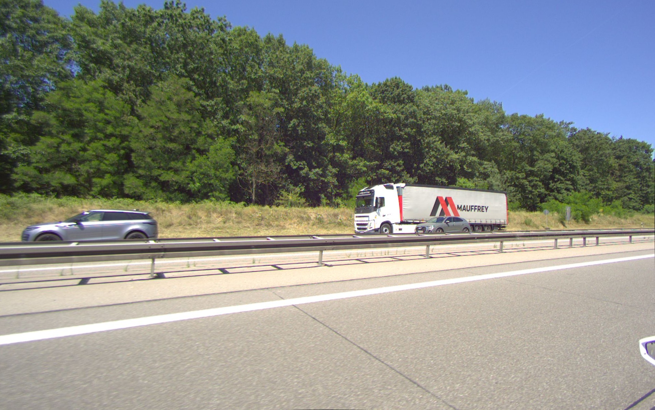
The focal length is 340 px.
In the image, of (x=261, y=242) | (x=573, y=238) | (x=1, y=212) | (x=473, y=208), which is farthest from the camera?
(x=473, y=208)

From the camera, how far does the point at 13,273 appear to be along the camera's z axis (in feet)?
23.2

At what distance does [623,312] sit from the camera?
5.03 m

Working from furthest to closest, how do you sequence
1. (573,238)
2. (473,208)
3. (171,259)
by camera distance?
(473,208), (573,238), (171,259)

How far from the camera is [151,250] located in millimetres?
6631

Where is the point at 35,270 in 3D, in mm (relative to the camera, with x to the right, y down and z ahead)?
(-6647, 1364, 7585)

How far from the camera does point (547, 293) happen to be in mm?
5999

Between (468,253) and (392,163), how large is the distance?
44.5 m

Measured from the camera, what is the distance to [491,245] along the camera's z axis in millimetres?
14108

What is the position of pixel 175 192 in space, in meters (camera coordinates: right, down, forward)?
(-15.40, -1.38, 33.38)

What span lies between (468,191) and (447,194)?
9.22ft

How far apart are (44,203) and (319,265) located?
80.3 feet

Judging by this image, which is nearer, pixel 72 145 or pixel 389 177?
pixel 72 145

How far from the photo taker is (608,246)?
1432 centimetres

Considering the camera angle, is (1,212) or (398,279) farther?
(1,212)

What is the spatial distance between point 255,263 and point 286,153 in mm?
36350

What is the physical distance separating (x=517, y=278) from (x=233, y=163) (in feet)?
113

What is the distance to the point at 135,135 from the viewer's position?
3129 centimetres

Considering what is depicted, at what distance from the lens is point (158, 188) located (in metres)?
31.7

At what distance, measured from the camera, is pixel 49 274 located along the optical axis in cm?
689

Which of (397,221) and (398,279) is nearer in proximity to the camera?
(398,279)

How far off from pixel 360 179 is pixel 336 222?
1845cm

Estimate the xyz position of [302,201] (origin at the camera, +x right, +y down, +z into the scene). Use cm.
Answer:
(-309, -66, 3770)
